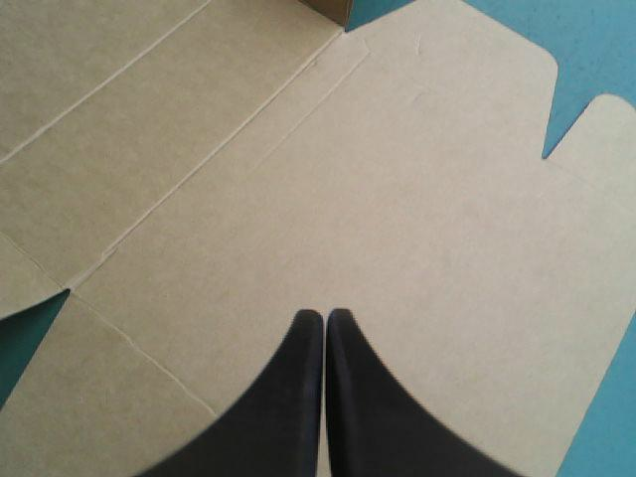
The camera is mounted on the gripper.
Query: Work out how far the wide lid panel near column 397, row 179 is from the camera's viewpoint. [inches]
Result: Around 13.4 in.
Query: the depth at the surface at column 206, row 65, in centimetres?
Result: Around 36.5 cm.
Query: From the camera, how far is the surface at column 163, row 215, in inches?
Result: Around 12.4 in.
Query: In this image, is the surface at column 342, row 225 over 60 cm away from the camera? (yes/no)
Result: No.
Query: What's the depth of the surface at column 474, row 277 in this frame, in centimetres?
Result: Around 31.6 cm.
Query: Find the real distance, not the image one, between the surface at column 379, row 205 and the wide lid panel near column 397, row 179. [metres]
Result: Around 0.025 m.
